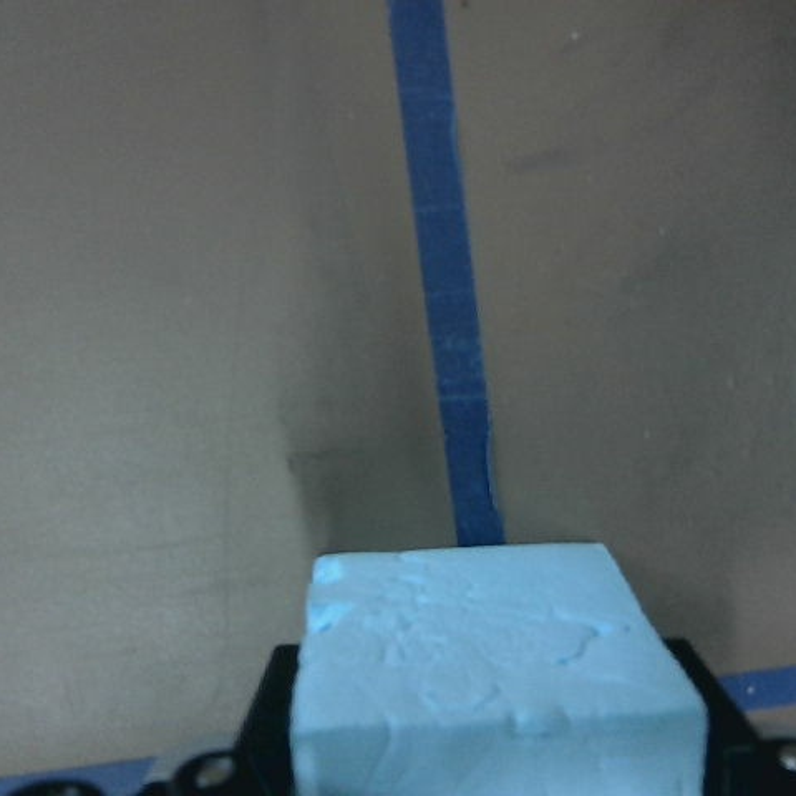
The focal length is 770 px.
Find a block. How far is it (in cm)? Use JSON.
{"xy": [495, 664], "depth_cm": 11.8}
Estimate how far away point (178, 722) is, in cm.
17.2
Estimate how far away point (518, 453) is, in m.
0.160
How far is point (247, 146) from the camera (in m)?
0.144
